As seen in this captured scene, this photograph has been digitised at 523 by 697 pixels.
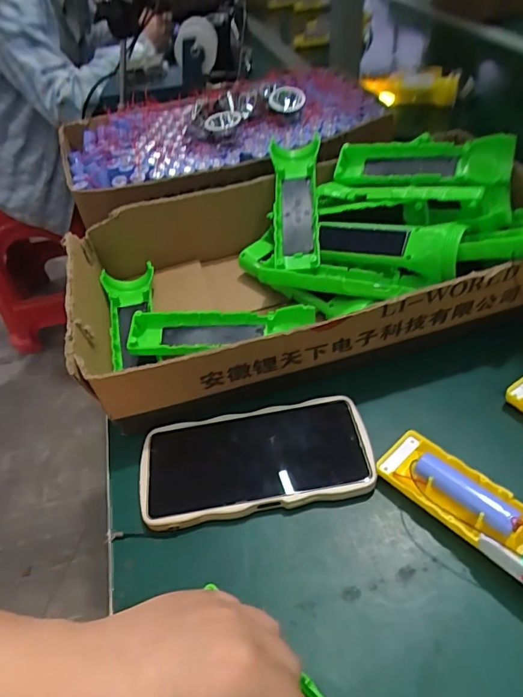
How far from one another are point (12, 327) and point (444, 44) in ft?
4.69

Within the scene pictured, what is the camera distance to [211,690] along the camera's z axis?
0.619ft

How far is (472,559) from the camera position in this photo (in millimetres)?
294

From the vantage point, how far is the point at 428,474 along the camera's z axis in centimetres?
31.1

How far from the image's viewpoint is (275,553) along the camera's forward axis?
0.31m

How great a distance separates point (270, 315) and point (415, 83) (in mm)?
557

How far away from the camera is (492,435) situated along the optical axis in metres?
0.36

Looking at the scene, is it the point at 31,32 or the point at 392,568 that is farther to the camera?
the point at 31,32

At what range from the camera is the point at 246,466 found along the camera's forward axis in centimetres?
34.5

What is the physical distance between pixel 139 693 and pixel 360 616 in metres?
0.15

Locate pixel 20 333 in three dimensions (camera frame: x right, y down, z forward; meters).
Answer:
(-0.790, -0.050, 1.540)

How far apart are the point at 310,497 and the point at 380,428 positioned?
3.56 inches

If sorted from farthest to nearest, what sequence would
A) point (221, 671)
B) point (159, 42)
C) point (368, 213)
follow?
point (159, 42) → point (368, 213) → point (221, 671)

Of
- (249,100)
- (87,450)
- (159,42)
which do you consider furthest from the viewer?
(87,450)

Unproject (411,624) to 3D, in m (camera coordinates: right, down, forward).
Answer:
(0.088, 0.163, 0.277)

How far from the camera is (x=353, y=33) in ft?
2.33

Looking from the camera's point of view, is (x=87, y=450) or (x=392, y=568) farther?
(x=87, y=450)

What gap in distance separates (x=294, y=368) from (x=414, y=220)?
7.42 inches

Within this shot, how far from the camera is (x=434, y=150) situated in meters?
0.46

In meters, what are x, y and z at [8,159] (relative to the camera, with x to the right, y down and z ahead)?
(-0.638, -0.477, 1.187)

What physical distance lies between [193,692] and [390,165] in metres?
0.46

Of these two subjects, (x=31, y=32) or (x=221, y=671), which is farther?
(x=31, y=32)

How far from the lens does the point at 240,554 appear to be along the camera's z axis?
315 millimetres
